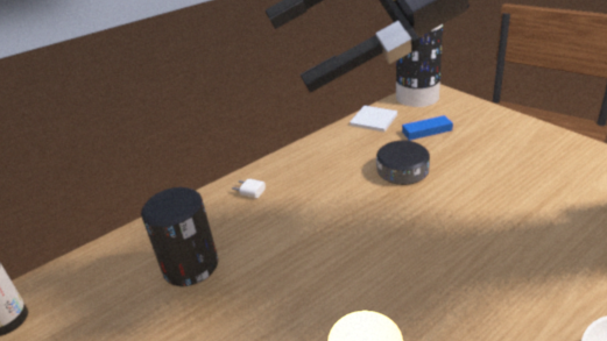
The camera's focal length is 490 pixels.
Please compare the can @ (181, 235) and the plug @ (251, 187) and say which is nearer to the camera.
can

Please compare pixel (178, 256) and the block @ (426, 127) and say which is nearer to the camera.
pixel (178, 256)

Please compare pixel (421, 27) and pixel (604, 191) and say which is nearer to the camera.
pixel (421, 27)

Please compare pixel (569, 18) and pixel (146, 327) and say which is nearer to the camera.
pixel (146, 327)

